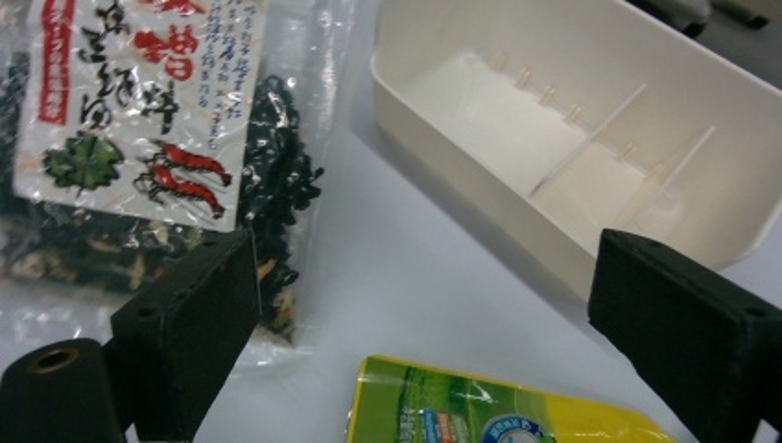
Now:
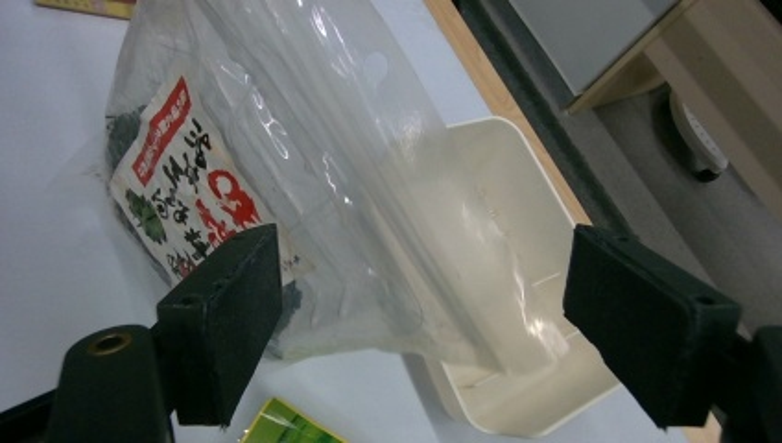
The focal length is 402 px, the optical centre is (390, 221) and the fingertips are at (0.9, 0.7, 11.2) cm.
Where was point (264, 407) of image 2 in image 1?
[362, 369]
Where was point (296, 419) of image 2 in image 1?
[409, 374]
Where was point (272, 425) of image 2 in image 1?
[381, 388]
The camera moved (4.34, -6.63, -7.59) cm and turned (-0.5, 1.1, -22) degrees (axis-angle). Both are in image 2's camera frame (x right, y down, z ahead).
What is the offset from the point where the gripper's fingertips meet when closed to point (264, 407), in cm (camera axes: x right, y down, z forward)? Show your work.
Same point in image 1: (362, 369)
Lens distortion: small
With the camera's turn undone = (362, 369) rotated by (0.5, -1.1, 22) degrees = (302, 343)
Disparity in y = 343 - 407 = -64 px
Pixels from centre = 343 - 221 = 122 px
Depth = (focal length * move down - pixels from centre * move ahead) / disparity = (402 * (-6.63) - 122 * (-7.59)) / (-64) = (-2665.26 - (-925.98)) / (-64) = -1739.28 / (-64) = 27.2 cm
Right of the camera = (x - centre x) * depth / focal length = (264 - 390) * 27.2 / 402 = -8.5 cm
Down from the camera = (y - centre y) * depth / focal length = (407 - 221) * 27.2 / 402 = 12.6 cm
From the fingertips = (right, down, depth) - fingertips = (-8.5, 12.6, 27.2) - (0.9, 0.7, 11.2) = (-9.4, 11.9, 16.0) cm
Between the fingers? no
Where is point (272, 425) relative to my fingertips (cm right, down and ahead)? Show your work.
Same point in image 1: (381, 388)
Lens distortion: small
With the camera's turn undone = (381, 388) rotated by (0.5, -1.1, 22) degrees = (312, 367)
Disparity in y = 367 - 425 = -58 px
Pixels from centre = 367 - 221 = 146 px
Depth = (focal length * move down - pixels from centre * move ahead) / disparity = (402 * (-6.63) - 146 * (-7.59)) / (-58) = (-2665.26 - (-1108.14)) / (-58) = -1557.12 / (-58) = 26.8 cm
Right of the camera ≈ -8.0 cm
Down from the camera ≈ 13.7 cm
From the fingertips = (right, down, depth) - fingertips = (-8.0, 13.7, 26.8) - (0.9, 0.7, 11.2) = (-8.9, 13.0, 15.6) cm
Between the fingers? no
